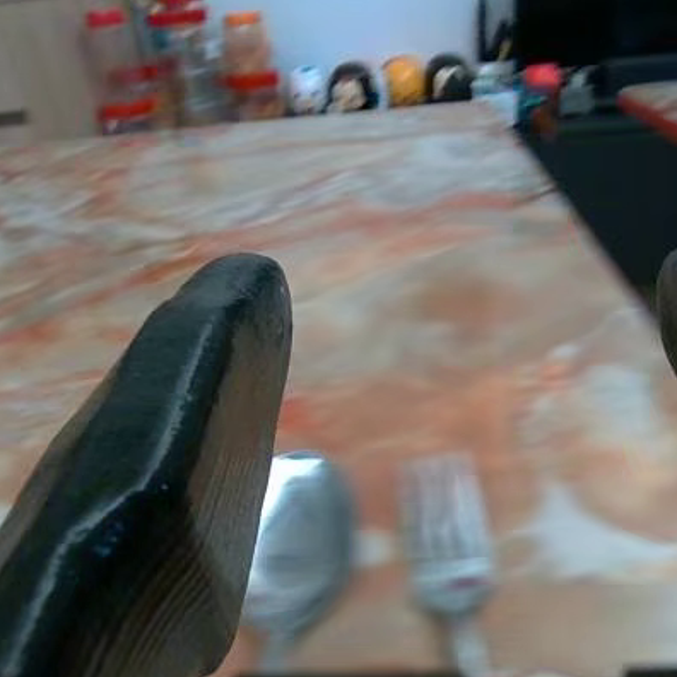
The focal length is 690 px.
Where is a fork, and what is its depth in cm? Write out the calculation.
Pixel: (447, 535)
Edge pixels: (413, 579), (494, 566)
Size in pixels = sqrt((494 - 413)**2 + (579 - 566)**2) = 82 px
Real size ~ 2.3 cm
Distance = focal length * real size / size in pixels = 690 * 2.3 / 82 = 19.4 cm
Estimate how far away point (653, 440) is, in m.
0.235
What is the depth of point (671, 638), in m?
0.169
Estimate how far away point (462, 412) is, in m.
0.258
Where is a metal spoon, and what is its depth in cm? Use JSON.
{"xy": [303, 559], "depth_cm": 18.8}
